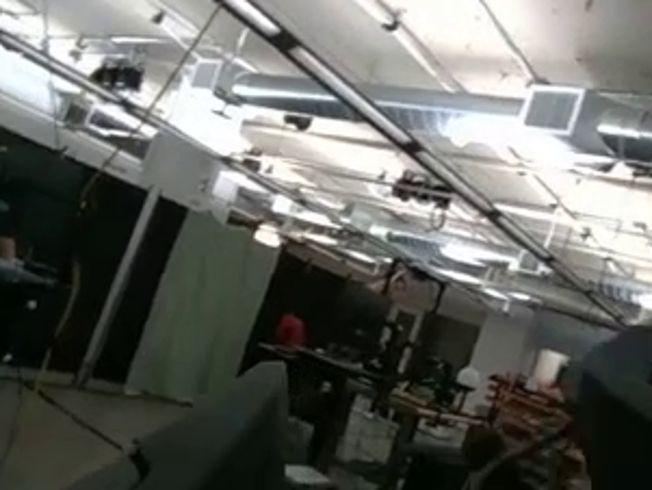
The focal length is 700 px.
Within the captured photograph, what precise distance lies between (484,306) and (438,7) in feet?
8.153

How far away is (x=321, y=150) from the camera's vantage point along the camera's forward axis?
589.0 cm

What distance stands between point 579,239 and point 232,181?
9.344ft

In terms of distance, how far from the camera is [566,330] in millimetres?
5284

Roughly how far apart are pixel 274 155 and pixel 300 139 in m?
0.251

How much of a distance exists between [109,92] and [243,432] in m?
5.821

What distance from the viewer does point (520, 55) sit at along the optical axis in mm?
3901

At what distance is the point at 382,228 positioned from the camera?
5743 mm

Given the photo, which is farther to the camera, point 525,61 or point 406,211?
point 406,211

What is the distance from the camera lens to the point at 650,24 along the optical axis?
10.542 feet

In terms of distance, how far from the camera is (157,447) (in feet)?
0.249

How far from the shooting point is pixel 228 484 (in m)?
0.075

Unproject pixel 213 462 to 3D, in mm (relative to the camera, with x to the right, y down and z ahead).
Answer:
(-12, 22, 72)

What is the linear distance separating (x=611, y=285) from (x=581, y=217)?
1.965 feet

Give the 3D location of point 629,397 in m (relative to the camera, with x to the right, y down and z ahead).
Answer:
(0.039, 0.020, 0.087)

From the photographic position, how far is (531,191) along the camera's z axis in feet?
18.128

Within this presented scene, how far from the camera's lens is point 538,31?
11.845 feet

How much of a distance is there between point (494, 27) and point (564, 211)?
223.8 cm

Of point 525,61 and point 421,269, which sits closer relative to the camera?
point 525,61

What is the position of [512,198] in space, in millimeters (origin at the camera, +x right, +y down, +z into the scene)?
(1494, -372, 5542)
